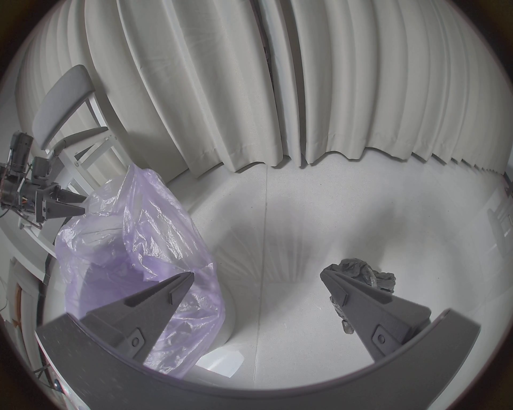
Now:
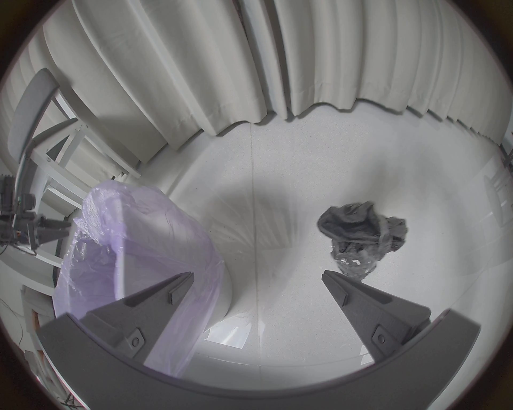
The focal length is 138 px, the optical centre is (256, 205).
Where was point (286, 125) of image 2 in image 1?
[300, 171]
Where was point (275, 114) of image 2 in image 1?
[290, 159]
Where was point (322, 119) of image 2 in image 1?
[332, 168]
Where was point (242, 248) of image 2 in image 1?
[248, 282]
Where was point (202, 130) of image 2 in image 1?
[222, 163]
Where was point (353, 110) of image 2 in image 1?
[361, 159]
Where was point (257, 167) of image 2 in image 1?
[270, 209]
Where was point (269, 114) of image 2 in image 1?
[285, 158]
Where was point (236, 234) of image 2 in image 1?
[245, 269]
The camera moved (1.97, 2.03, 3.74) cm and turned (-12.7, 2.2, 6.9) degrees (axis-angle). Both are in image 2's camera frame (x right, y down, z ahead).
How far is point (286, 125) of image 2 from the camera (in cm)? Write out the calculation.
In image 1: (300, 171)
Lens distortion: too large to triangulate
Depth by eye: about 44.7 cm
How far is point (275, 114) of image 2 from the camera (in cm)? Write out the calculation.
In image 1: (290, 159)
Lens distortion: too large to triangulate
Depth by eye: about 49.4 cm
